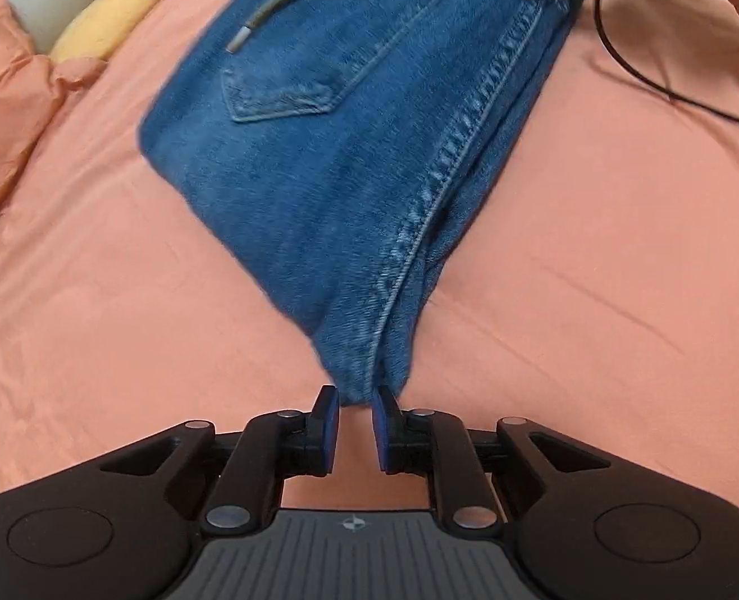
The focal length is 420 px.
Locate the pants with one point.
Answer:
(351, 106)

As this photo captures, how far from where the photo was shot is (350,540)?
57 mm

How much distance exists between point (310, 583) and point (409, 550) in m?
0.02

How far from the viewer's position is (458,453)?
0.273ft

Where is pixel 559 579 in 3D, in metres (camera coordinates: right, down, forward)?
(0.027, 0.039, 0.045)

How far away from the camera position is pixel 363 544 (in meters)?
0.06

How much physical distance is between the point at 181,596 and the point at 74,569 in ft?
0.06

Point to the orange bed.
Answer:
[604, 285]

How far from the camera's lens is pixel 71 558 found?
4.2 cm

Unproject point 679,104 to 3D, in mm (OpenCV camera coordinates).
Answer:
(141, -88, 137)

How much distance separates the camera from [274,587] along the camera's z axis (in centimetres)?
4.6

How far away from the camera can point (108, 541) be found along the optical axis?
4.7 cm

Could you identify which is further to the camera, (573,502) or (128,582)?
(573,502)

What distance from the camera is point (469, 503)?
0.214ft

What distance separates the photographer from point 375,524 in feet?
0.20

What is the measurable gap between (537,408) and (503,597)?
10.2 cm
